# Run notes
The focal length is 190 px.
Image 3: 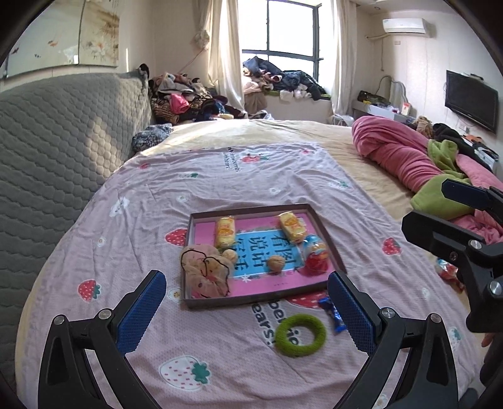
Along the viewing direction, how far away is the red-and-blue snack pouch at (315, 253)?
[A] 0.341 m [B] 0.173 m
[A]
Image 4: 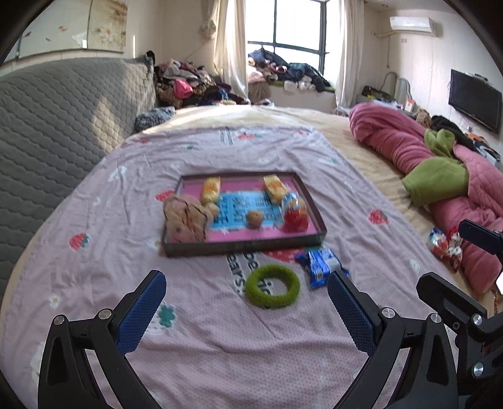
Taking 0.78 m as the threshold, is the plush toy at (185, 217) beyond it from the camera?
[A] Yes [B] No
[B]
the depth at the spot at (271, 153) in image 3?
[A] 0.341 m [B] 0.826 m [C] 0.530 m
[B]
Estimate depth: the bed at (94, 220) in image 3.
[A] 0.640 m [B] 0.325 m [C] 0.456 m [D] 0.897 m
[C]
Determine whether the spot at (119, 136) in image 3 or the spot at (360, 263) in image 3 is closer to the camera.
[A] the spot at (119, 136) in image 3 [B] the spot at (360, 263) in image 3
[B]
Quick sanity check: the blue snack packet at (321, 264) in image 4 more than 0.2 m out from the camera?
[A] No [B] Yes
[B]
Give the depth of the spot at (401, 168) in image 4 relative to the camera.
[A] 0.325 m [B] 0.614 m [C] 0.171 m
[B]
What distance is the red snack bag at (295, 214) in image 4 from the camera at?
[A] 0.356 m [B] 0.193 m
[A]
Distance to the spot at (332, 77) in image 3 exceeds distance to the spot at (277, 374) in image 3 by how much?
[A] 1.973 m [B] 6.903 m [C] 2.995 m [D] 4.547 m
[A]
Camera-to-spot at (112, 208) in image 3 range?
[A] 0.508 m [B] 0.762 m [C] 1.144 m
[A]
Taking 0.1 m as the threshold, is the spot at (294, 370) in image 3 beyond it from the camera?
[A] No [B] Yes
[B]
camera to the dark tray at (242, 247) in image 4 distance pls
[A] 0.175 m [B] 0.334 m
[B]
